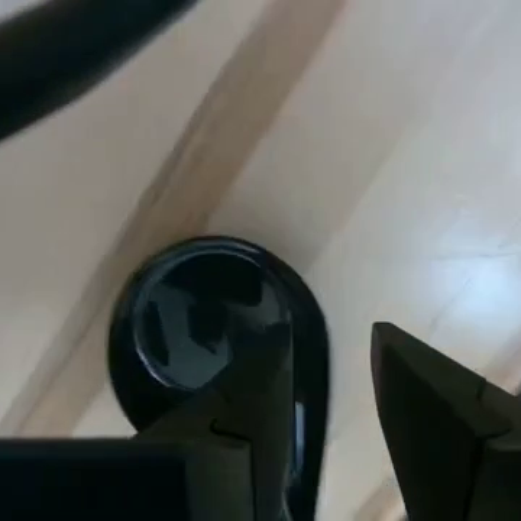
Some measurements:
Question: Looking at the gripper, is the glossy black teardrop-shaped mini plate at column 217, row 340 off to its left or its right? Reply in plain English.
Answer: Left for the glossy black teardrop-shaped mini plate at column 217, row 340.

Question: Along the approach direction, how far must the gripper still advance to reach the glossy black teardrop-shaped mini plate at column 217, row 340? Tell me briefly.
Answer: Estimated 0.007 m.

